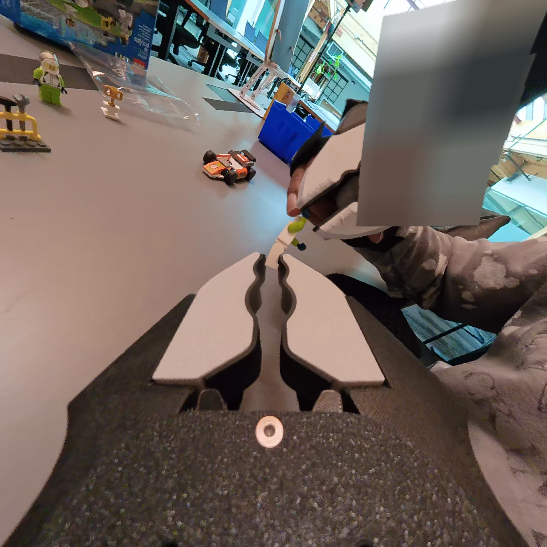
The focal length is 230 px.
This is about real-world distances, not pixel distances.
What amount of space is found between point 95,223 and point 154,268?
0.190ft

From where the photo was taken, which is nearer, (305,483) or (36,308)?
(305,483)

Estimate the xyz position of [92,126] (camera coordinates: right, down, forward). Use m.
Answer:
(-0.202, -0.164, 0.257)

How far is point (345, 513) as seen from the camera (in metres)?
0.04

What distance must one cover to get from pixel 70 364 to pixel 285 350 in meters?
0.13

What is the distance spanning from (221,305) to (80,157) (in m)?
0.24

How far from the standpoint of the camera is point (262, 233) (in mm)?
324

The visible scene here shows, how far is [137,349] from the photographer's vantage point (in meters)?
0.07

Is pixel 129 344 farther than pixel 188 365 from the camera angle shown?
Yes

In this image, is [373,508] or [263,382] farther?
[263,382]

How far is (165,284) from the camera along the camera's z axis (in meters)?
0.18

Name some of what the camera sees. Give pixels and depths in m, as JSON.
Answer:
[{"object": "grey table", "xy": [118, 225], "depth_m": 0.195}, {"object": "dark plate", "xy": [24, 146], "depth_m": 0.185}]

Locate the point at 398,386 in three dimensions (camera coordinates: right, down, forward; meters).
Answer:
(0.034, 0.031, 0.062)

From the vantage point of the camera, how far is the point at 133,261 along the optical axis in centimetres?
18.2

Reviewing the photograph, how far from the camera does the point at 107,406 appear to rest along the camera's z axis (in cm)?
5.6

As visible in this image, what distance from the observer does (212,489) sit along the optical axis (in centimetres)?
4.1

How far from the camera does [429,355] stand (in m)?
0.48

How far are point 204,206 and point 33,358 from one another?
212 millimetres
